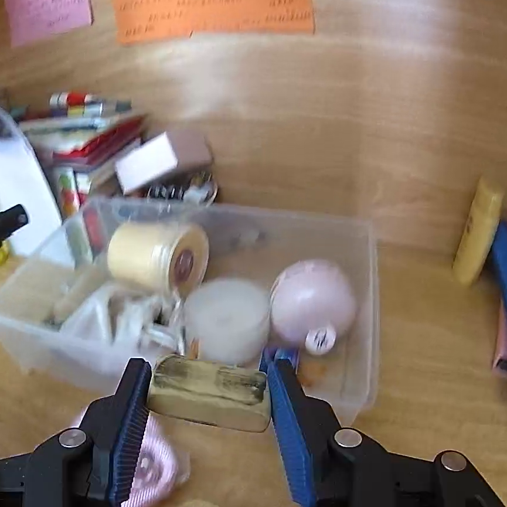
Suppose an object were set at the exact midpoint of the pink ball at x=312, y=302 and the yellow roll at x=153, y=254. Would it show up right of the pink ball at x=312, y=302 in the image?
No.

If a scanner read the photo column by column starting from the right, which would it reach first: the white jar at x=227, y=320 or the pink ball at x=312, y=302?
The pink ball.

